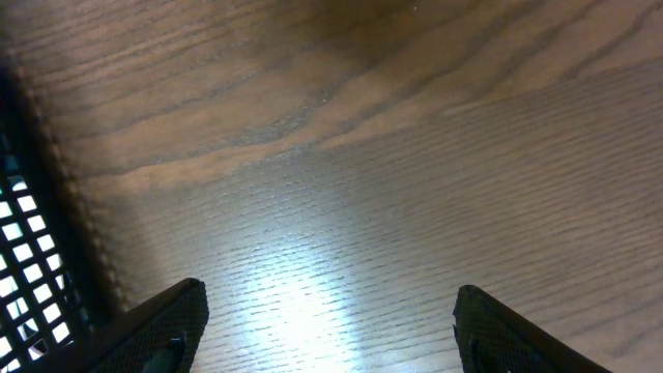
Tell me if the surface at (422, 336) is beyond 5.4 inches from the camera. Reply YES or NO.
YES
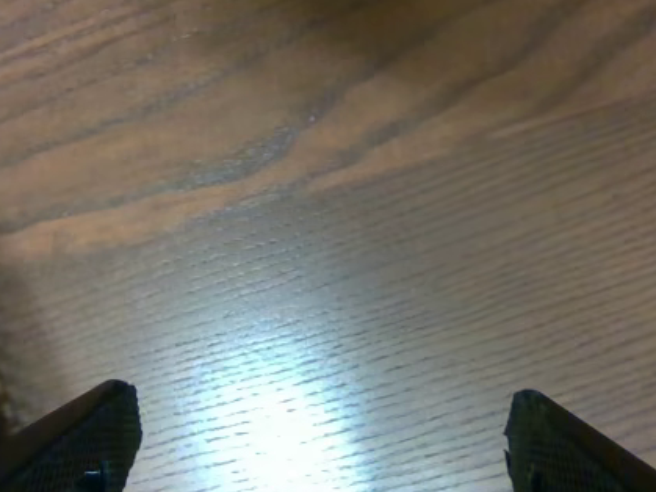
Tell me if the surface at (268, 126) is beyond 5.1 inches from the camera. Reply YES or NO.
YES
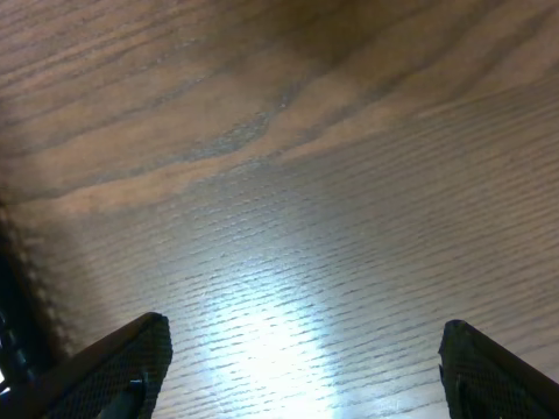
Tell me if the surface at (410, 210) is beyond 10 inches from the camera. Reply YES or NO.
NO
